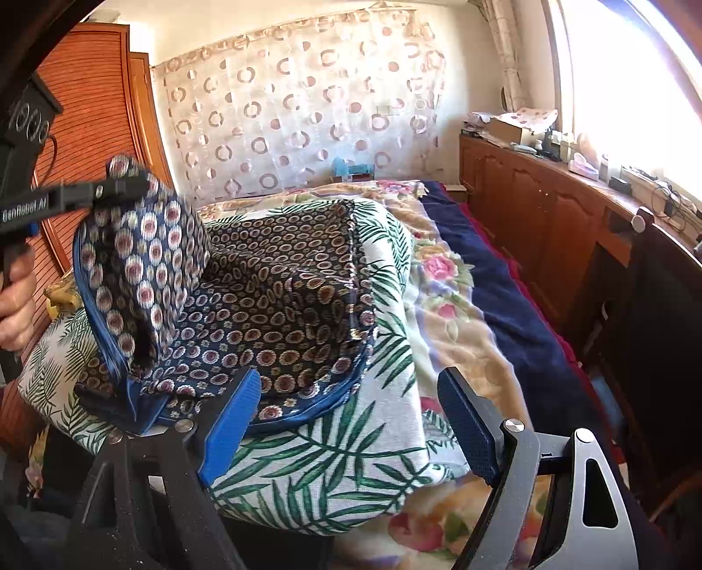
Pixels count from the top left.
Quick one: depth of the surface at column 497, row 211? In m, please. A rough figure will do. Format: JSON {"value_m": 1.44}
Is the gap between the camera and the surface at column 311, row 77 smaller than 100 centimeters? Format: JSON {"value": false}
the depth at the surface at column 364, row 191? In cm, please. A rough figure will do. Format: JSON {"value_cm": 126}
